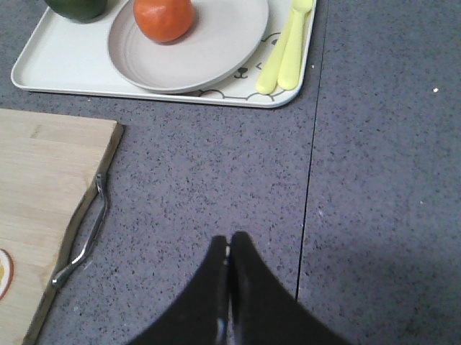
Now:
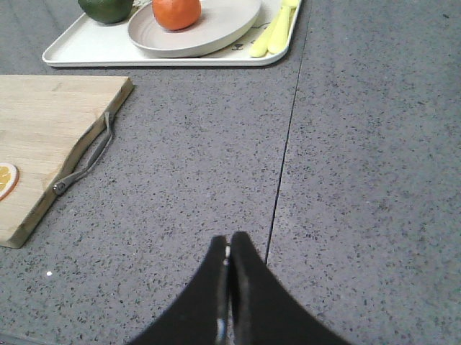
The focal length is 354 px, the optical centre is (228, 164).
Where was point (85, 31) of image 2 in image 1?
[55, 30]
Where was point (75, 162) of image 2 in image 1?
[70, 243]
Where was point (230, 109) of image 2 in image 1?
[238, 172]
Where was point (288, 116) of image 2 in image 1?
[304, 188]
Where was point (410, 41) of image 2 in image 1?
[447, 76]
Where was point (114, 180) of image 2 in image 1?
[116, 269]
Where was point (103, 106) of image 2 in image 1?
[93, 166]
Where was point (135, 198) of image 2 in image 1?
[142, 297]
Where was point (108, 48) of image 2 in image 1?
[88, 62]
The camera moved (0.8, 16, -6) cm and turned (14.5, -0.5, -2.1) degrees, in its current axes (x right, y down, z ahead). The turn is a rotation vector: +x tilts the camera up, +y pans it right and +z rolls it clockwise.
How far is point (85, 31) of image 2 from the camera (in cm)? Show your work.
Match in image 1: (55, 30)
Lens distortion: small
Without the rotation = (55, 30) rotated by (-14.5, 0.5, 2.1) degrees = (72, 120)
Parallax in y = 120 − 31 = 89 px
Pixels from centre = 120 − 164 = -44 px
Depth = (focal length × move down − pixels from centre × move ahead) / parallax = (354 × 16 − (-44) × (-6)) / 89 = (5664 − 264) / 89 = 5400 / 89 = 60.7 cm
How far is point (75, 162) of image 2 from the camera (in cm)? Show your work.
Match in image 1: (70, 243)
Lens distortion: small
Without the rotation = (70, 243) rotated by (-14.5, 0.5, 2.1) degrees = (54, 338)
Parallax in y = 338 − 162 = 176 px
Pixels from centre = 338 − 164 = 174 px
Depth = (focal length × move down − pixels from centre × move ahead) / parallax = (354 × 16 − 174 × (-6)) / 176 = (5664 − (-1044)) / 176 = 6708 / 176 = 38.1 cm
